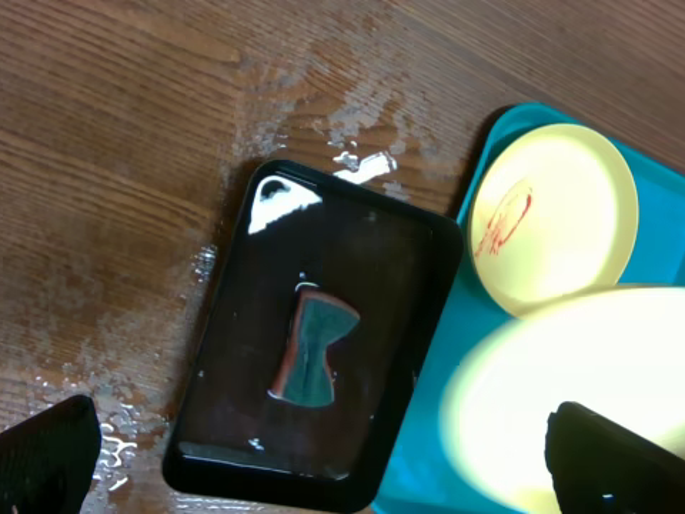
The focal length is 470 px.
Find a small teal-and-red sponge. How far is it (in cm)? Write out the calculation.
Position in the image: (316, 343)
Edges: (299, 405), (330, 295)
Apparent size = √((330 − 299)² + (405 − 295)²) = 114 px
Real size ≈ 10.2 cm
Depth = focal length × real size / apparent size = 470 × 10.2 / 114 = 42.1 cm
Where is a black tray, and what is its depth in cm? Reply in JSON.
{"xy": [224, 416], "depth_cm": 39.6}
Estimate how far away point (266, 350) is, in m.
0.40
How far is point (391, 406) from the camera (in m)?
0.42
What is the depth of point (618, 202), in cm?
45.7
